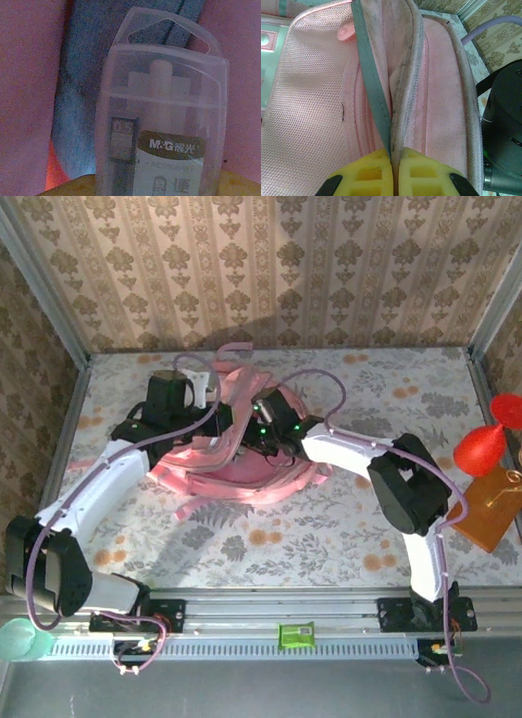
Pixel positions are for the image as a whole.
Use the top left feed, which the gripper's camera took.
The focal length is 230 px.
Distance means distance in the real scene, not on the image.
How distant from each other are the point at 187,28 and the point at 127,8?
29mm

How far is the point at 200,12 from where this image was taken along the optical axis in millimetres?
97

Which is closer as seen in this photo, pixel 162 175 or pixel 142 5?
pixel 162 175

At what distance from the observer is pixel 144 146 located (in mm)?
76

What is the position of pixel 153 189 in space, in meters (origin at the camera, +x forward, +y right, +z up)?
(0.075, 0.008, -0.030)

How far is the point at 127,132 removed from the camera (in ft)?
0.260

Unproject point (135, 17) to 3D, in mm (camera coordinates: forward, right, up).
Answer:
(99, 2, 35)

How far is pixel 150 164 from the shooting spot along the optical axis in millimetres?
75

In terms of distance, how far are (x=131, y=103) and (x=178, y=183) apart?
0.031 metres

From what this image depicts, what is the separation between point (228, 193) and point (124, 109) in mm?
44

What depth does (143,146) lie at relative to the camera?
0.251 feet

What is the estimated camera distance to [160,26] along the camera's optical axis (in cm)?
9.8

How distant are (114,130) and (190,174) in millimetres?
29

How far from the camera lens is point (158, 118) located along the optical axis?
7.8 cm

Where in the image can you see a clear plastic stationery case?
(160, 134)

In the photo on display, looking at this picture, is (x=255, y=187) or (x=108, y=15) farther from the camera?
(x=108, y=15)

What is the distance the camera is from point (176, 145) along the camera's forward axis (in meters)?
0.074

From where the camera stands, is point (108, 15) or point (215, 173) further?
point (108, 15)
